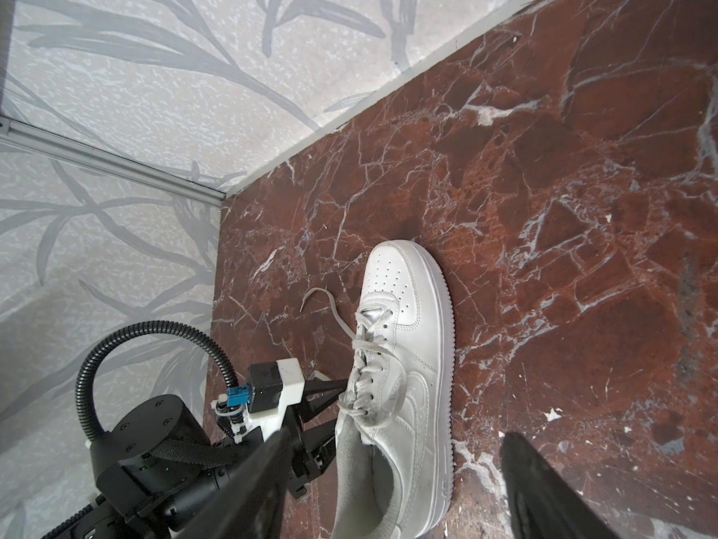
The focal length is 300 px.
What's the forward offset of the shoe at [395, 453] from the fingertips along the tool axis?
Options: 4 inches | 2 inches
4 inches
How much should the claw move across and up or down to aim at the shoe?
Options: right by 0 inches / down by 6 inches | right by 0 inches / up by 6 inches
right by 0 inches / down by 6 inches
